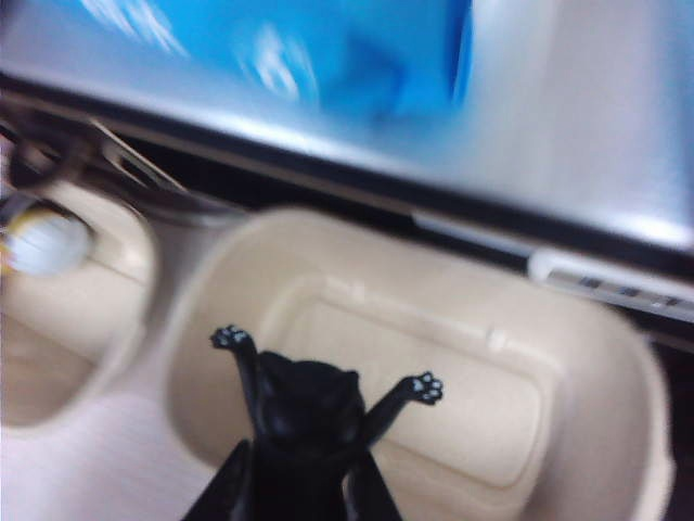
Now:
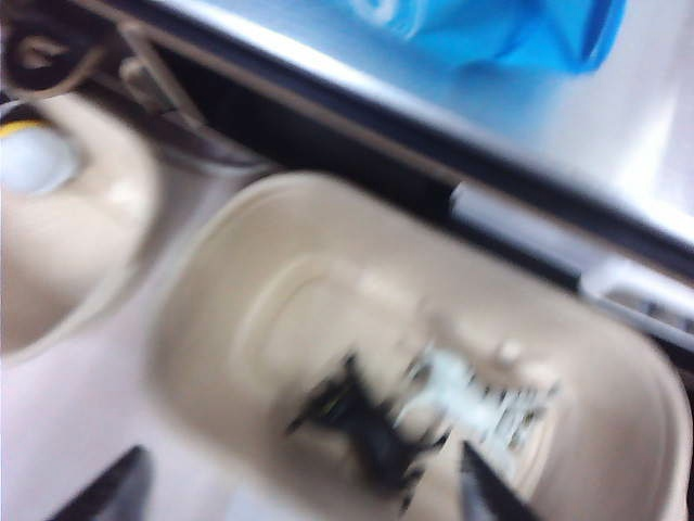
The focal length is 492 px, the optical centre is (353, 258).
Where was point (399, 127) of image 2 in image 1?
[330, 170]
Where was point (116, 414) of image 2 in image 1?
[159, 453]
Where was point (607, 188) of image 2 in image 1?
[507, 192]
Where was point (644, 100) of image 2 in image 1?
[527, 109]
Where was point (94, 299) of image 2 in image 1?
[118, 357]
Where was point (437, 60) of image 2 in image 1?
[347, 110]
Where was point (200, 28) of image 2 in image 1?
[154, 118]
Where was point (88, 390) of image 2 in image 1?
[132, 436]
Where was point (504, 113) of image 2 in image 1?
[411, 144]
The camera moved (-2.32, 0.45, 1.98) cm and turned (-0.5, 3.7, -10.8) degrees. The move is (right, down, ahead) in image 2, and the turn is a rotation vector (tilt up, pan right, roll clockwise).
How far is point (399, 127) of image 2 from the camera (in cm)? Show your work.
In image 1: (330, 170)
Lens distortion: small
With the camera's turn undone = (330, 170) rotated by (0.5, -3.7, 10.8) degrees = (316, 159)
Disparity in x = 316 − 399 = -83 px
Pixels from centre = 316 − 353 = -37 px
Depth = (focal length × move right − pixels from centre × move ahead) ÷ disparity = (492 × (-2.32) − (-37) × 1.98) ÷ (-83) = (-1141.44 − (-73.26)) ÷ (-83) = -1068.18 ÷ (-83) = 12.9 cm
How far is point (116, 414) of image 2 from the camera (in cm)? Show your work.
In image 1: (159, 453)
Lens distortion: small
With the camera's turn undone = (159, 453) rotated by (0.5, -3.7, 10.8) degrees = (88, 410)
Disparity in x = 88 − 116 = -28 px
Pixels from centre = 88 − 353 = -265 px
Depth = (focal length × move right − pixels from centre × move ahead) ÷ disparity = (492 × (-2.32) − (-265) × 1.98) ÷ (-28) = (-1141.44 − (-524.7)) ÷ (-28) = -616.74 ÷ (-28) = 22.0 cm
